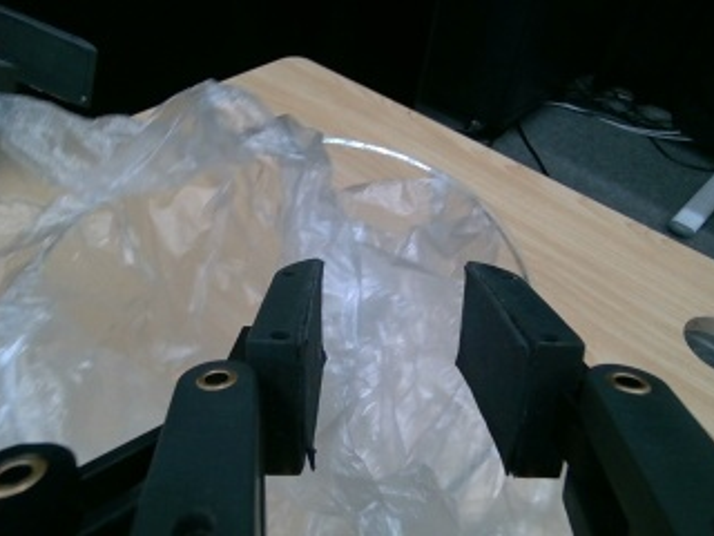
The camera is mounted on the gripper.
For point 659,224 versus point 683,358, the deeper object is point 659,224.
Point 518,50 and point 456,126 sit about 0.3 meters from each other.
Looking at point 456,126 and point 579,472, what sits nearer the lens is point 579,472.
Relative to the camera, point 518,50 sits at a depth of 1.4 meters.
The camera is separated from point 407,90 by 1.6 meters.
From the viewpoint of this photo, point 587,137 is 1.7 meters away.
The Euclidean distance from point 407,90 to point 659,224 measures 0.9 meters.
